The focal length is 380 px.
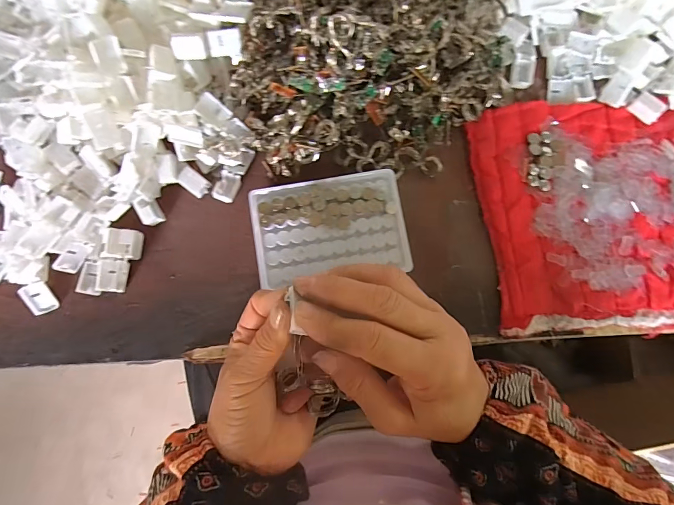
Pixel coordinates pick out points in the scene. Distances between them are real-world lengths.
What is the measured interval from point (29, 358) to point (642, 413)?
950 millimetres

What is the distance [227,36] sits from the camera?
0.32m

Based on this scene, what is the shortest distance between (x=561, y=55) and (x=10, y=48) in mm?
516

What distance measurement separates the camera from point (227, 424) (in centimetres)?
22.4

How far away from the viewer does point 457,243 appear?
352 mm

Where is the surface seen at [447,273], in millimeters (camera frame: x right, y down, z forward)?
(102, 19, 347)

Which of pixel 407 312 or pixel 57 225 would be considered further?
pixel 57 225

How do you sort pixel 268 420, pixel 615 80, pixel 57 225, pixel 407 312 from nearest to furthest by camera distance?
1. pixel 407 312
2. pixel 268 420
3. pixel 57 225
4. pixel 615 80

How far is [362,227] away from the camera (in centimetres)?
33.2

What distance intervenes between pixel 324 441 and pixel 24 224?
0.33m

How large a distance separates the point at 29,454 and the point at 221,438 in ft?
3.79

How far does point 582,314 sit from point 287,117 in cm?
31.3

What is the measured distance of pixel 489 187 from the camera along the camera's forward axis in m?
0.35

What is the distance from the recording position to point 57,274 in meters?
0.33

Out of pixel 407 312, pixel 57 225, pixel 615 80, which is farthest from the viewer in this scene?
pixel 615 80

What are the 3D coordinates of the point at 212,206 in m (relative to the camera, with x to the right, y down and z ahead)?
(-0.116, -0.043, 0.353)

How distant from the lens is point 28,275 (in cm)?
32.0

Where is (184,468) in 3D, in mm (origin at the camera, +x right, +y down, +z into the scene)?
(-91, 128, 224)

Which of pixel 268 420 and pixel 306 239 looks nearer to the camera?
pixel 268 420

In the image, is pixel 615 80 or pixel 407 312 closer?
pixel 407 312

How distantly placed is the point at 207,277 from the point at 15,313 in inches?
6.89

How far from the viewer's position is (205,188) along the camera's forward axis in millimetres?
352

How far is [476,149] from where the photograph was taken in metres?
0.36
